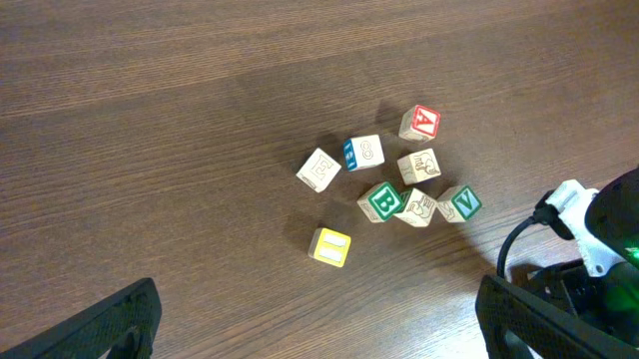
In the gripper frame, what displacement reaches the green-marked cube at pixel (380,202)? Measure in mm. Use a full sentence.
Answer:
It's 61 millimeters right, 91 millimeters down and 211 millimeters forward in the gripper's frame.
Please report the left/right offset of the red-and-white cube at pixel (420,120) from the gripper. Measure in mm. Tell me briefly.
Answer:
109 millimeters right, approximately.
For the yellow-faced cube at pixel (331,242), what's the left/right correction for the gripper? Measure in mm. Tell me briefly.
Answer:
Around 11 millimeters right.
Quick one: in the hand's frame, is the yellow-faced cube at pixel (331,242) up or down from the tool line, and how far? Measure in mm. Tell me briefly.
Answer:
It's 116 millimeters down in the gripper's frame.
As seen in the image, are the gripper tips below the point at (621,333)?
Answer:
No.
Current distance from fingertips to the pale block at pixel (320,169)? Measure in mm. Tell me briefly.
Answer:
It's 227 millimeters.
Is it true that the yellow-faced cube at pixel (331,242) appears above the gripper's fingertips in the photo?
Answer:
Yes.
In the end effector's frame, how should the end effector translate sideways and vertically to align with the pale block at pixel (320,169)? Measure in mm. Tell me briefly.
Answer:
Go 1 millimeter right and 58 millimeters down.
